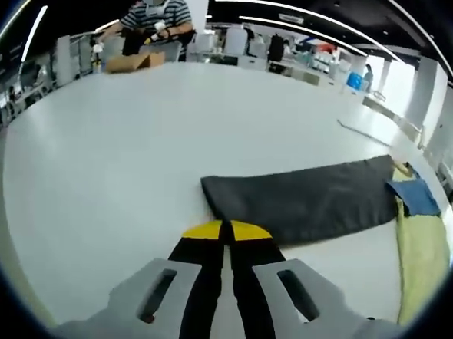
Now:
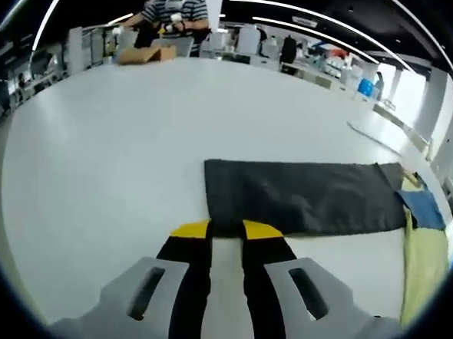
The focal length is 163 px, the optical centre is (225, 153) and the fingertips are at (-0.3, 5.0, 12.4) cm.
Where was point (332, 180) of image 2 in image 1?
[326, 183]
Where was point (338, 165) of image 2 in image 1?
[331, 166]
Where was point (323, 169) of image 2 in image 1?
[317, 174]
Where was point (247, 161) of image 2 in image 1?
[245, 176]
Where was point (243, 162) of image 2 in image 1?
[241, 177]
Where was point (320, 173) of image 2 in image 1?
[314, 178]
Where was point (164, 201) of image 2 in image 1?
[164, 210]
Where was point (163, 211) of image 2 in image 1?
[164, 219]
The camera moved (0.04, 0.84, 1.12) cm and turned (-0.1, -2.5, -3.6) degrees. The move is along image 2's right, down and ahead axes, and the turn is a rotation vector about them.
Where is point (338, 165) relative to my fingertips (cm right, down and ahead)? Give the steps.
Same point in image 1: (331, 166)
Lens distortion: too large to triangulate
Depth ~ 21.0 cm
Right of the camera ~ 17.9 cm
Down from the camera ~ 1.8 cm
From the fingertips = (right, down, depth) - fingertips = (17.9, 1.8, 21.0) - (-0.3, 5.0, 12.4) = (18.2, -3.2, 8.6) cm
Between the fingers? no
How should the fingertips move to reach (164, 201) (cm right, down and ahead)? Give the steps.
Same point in image 1: (164, 210)
Lens distortion: small
With the camera's turn undone = (164, 210) rotated by (0.1, 2.5, 3.6) degrees = (169, 205)
Parallax in x = 169 - 164 = 5 px, too small to triangulate
Depth ~ 15.3 cm
Right of the camera ~ -6.1 cm
Down from the camera ~ 4.9 cm
From the fingertips = (right, down, depth) - fingertips = (-6.1, 4.9, 15.3) - (-0.3, 5.0, 12.4) = (-5.8, -0.1, 2.9) cm
Between the fingers? no
